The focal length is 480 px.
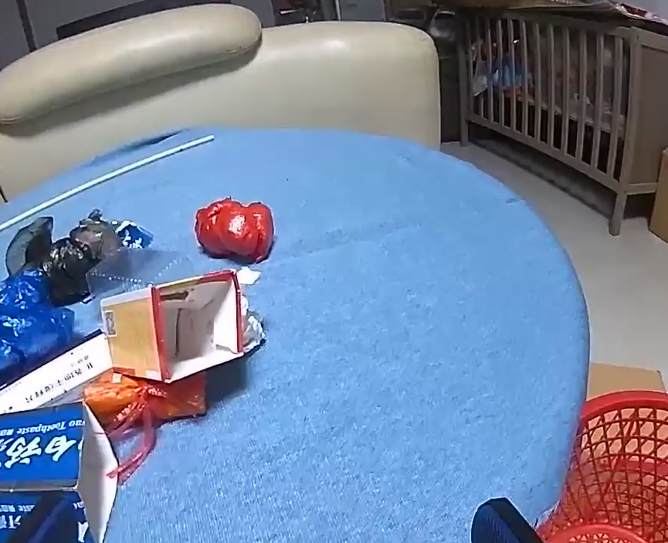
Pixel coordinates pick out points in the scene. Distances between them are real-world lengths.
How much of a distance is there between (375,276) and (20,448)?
0.872 ft

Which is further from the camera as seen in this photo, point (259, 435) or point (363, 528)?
point (259, 435)

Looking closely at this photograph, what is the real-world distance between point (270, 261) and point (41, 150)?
655 millimetres

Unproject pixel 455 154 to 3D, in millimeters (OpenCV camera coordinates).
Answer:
(685, -668, 2572)

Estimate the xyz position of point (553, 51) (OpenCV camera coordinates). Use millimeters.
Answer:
(968, -991, 1767)

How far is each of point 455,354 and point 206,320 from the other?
147mm

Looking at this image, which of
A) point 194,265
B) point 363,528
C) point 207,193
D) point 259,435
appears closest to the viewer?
point 363,528

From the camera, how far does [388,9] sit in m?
4.142

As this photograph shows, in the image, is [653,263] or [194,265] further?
[653,263]

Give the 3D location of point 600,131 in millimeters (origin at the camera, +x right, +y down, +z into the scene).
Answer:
(1086, -607, 1666)

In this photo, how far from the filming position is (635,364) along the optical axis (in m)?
1.106

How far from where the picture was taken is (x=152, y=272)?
0.393m

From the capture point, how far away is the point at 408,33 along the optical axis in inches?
34.78

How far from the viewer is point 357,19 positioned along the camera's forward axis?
4.255 m

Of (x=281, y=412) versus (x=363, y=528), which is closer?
(x=363, y=528)

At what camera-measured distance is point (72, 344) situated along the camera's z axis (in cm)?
29.4

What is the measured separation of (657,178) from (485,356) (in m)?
1.927

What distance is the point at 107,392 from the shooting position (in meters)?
0.221

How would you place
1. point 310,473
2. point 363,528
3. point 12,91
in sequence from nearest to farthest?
1. point 363,528
2. point 310,473
3. point 12,91

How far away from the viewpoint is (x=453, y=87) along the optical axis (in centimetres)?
261.0

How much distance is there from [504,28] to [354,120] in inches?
65.46

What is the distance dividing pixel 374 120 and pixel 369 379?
749 mm

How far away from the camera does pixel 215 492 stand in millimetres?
202
